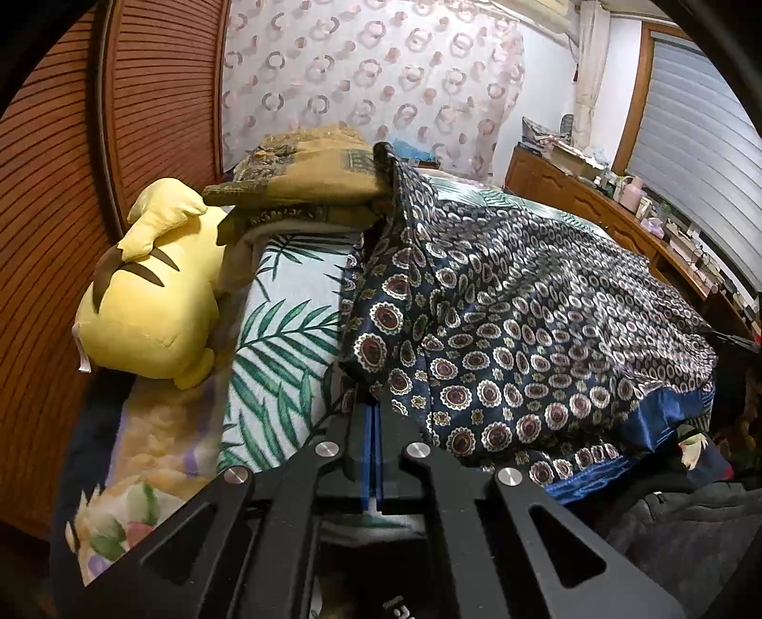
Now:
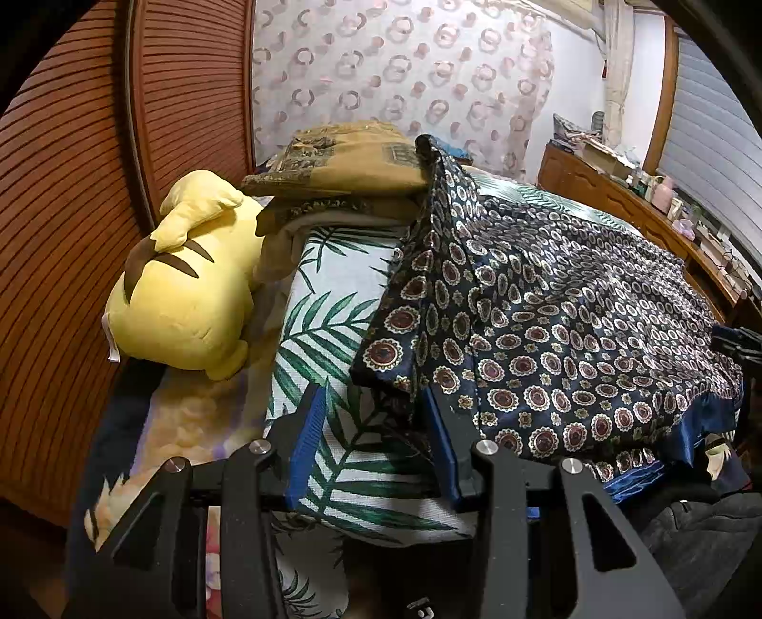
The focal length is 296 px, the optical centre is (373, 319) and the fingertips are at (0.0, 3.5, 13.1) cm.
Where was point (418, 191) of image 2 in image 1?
[373, 198]
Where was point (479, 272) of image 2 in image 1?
[440, 274]
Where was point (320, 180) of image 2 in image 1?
[277, 189]
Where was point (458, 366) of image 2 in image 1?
[411, 367]
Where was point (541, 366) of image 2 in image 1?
[493, 361]
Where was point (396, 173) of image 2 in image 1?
[351, 181]
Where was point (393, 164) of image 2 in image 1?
[349, 171]
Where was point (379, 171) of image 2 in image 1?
[335, 178]
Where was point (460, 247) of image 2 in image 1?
[420, 250]
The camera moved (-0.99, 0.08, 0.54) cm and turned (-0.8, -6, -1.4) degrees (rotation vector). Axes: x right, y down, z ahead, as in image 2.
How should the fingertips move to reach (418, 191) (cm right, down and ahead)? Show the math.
In image 1: (373, 198)
Lens distortion: too large to triangulate
Depth by eye ≈ 20.5 cm
Right of the camera ≈ 3.4 cm
Down from the camera ≈ -9.6 cm
Offset = (right, down, depth) - fingertips = (3.4, -9.6, 20.5) - (0.0, 3.5, 13.1) = (3.4, -13.1, 7.4) cm
Between the fingers? no
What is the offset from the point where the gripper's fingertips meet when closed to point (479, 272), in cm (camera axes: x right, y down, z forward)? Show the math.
In image 1: (440, 274)
Lens distortion: too large to triangulate
Depth by eye ≈ 16.7 cm
Right of the camera ≈ 6.3 cm
Down from the camera ≈ -2.8 cm
Offset = (right, down, depth) - fingertips = (6.3, -2.8, 16.7) - (0.0, 3.5, 13.1) = (6.3, -6.3, 3.6) cm
Between the fingers? no
